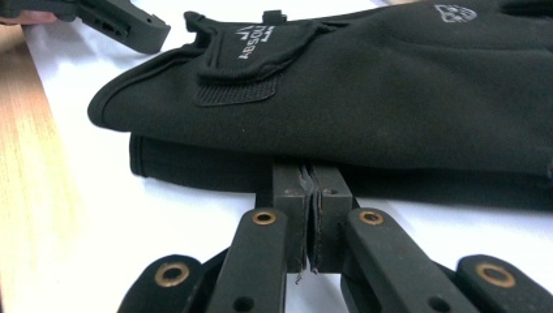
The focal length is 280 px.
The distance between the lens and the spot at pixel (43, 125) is 0.172 m.
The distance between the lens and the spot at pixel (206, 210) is 0.106 m.
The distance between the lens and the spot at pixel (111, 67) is 0.173 m.
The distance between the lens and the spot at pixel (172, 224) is 0.103 m.
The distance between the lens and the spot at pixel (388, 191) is 0.103 m.
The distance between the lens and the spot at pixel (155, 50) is 0.164 m.
